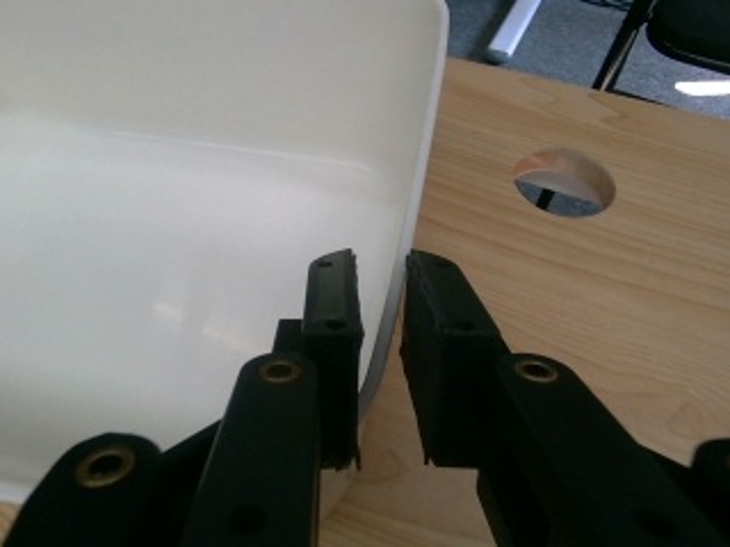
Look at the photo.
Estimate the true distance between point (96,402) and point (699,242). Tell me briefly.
Looks like 10.4 inches.
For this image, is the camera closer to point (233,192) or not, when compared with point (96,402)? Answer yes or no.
No
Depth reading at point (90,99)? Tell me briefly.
The camera is 9.8 inches from point (90,99).
